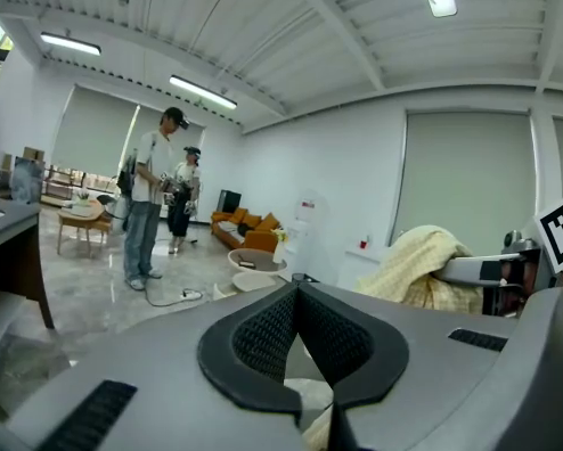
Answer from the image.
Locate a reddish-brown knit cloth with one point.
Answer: no reddish-brown knit cloth in this image
